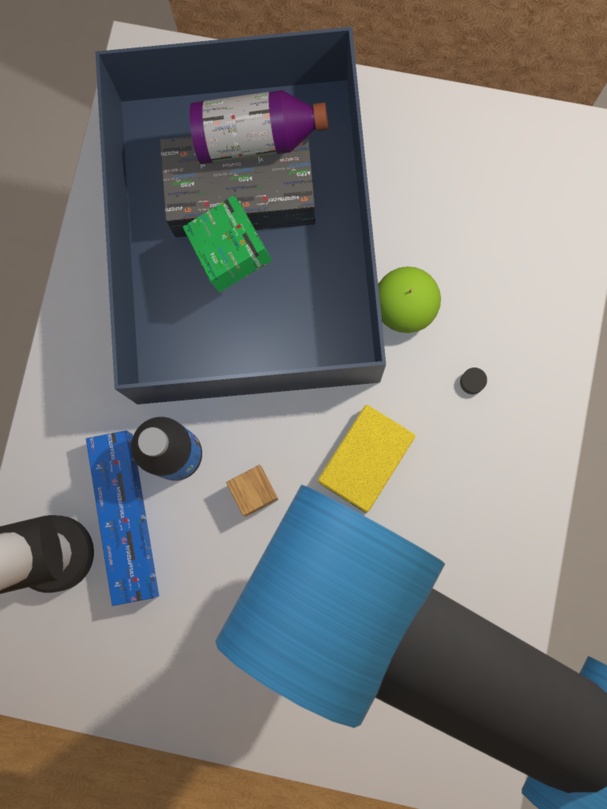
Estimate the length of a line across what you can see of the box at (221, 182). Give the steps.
Real size ~ 17.7 cm
Endpoints: (163, 188), (311, 175)
Size in pixels = sqrt((311 - 163)**2 + (188 - 175)**2) = 149 px
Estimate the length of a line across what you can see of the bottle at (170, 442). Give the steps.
Real size ~ 6.3 cm
Endpoints: (150, 473), (182, 425)
Size in pixels = sqrt((182 - 150)**2 + (473 - 425)**2) = 58 px
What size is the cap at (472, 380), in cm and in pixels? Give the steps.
Real size ~ 3.3 cm
Endpoints: (465, 391), (481, 369)
Size in pixels = sqrt((481 - 465)**2 + (391 - 369)**2) = 27 px
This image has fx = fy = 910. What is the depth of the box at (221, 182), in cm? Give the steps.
Distance from the camera = focal length * real size / size in pixels = 910 * 17.7 / 149 = 108.1 cm
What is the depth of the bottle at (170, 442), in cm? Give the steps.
Distance from the camera = focal length * real size / size in pixels = 910 * 6.3 / 58 = 98.8 cm
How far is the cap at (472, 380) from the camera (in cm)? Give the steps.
Distance from the camera = focal length * real size / size in pixels = 910 * 3.3 / 27 = 111.2 cm
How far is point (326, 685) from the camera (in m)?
0.527
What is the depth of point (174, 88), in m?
1.154
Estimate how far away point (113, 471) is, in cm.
107.4
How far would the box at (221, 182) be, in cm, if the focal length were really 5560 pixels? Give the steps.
Distance from the camera = focal length * real size / size in pixels = 5560 * 17.7 / 149 = 660.5 cm
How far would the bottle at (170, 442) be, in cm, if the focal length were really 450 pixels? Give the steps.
Distance from the camera = focal length * real size / size in pixels = 450 * 6.3 / 58 = 48.9 cm
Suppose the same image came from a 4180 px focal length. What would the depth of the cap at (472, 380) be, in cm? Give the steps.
Distance from the camera = focal length * real size / size in pixels = 4180 * 3.3 / 27 = 510.9 cm
